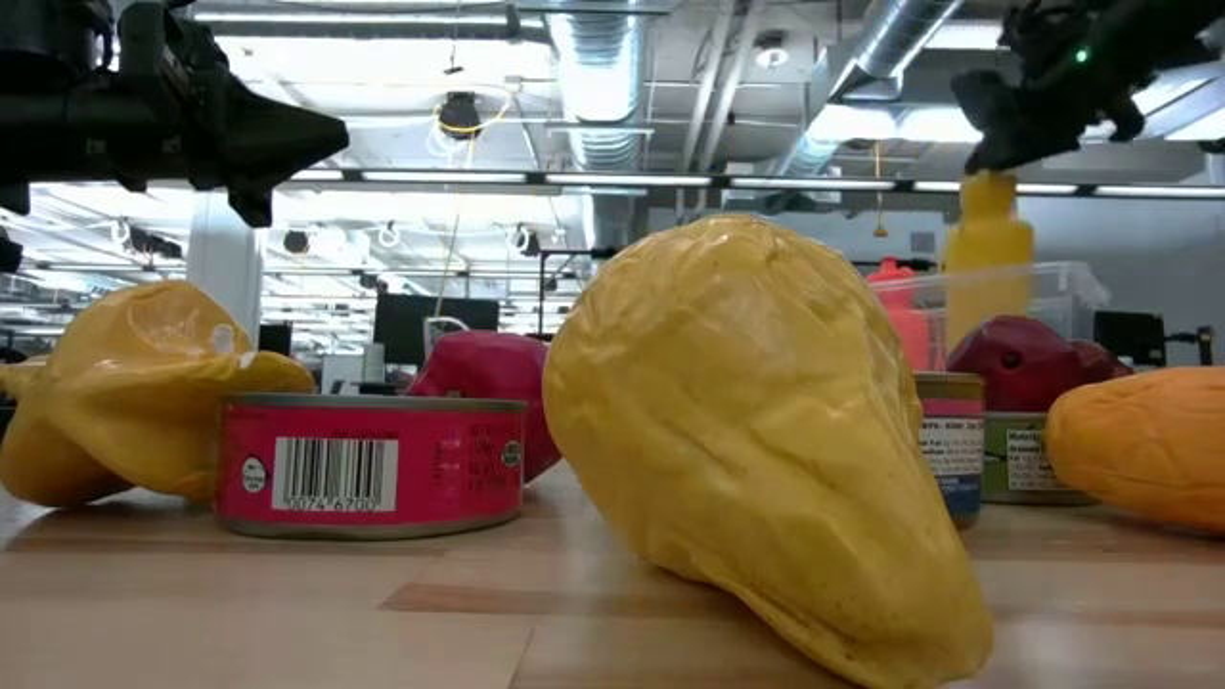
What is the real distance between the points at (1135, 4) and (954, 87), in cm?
11.6
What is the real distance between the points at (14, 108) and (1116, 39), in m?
0.73
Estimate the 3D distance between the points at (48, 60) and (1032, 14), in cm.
70.1
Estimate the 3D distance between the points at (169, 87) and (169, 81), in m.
0.003
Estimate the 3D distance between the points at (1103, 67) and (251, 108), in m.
0.60
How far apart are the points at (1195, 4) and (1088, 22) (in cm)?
6.9
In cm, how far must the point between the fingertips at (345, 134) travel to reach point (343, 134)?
1.0
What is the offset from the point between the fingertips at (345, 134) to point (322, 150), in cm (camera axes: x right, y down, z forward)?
-1.6, 1.1, -0.1
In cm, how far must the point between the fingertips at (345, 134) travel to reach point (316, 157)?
2.6
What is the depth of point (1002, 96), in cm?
48.2
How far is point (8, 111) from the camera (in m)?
0.37
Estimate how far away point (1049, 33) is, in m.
0.50
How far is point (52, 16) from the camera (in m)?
0.39
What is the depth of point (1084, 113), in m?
0.49
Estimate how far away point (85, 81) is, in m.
0.42
